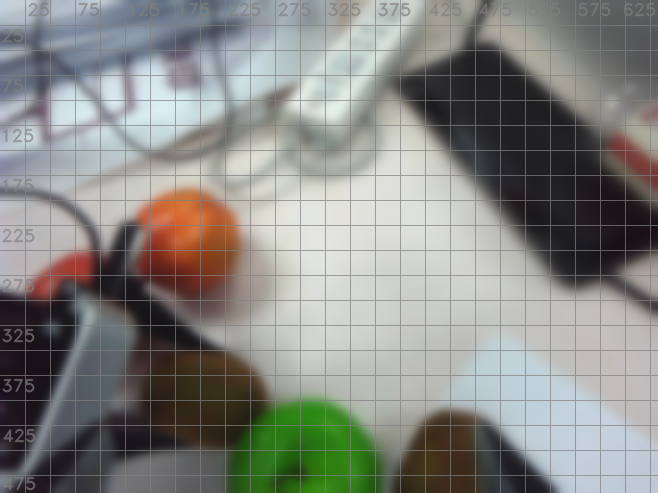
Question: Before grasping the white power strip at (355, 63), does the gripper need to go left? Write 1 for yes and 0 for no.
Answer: 0

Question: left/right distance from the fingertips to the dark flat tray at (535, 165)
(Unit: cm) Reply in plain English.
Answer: 16.5 centimetres right, roughly.

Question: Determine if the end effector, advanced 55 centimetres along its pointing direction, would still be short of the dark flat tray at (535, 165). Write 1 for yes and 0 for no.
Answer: 0

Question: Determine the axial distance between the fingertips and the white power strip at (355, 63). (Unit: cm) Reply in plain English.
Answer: Roughly 39.2 centimetres.

